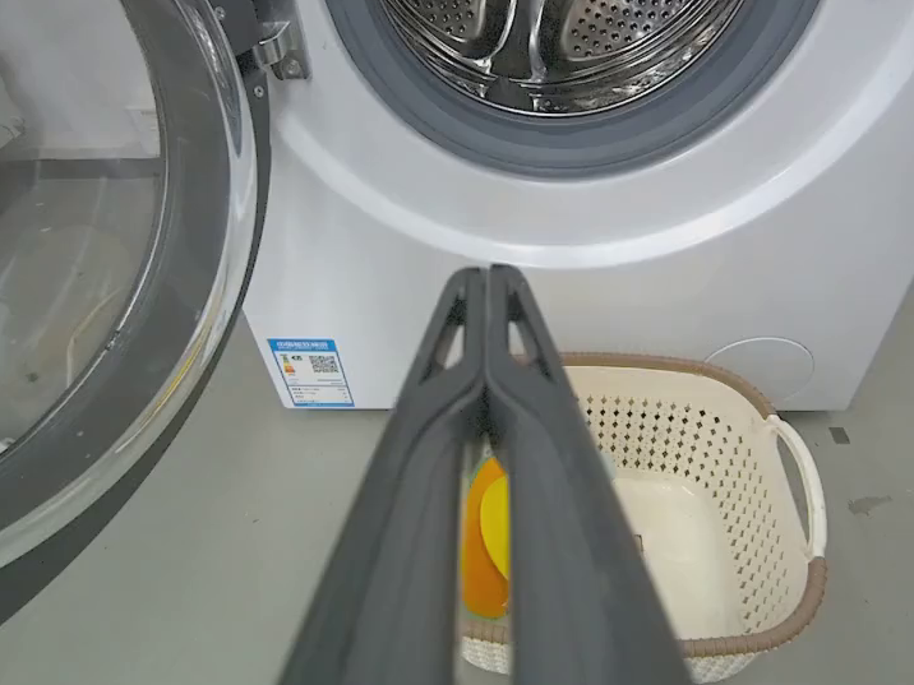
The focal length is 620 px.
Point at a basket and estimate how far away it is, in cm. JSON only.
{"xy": [687, 427], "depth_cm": 58.2}
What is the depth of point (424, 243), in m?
0.526
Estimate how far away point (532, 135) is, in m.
0.502
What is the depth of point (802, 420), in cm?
67.7
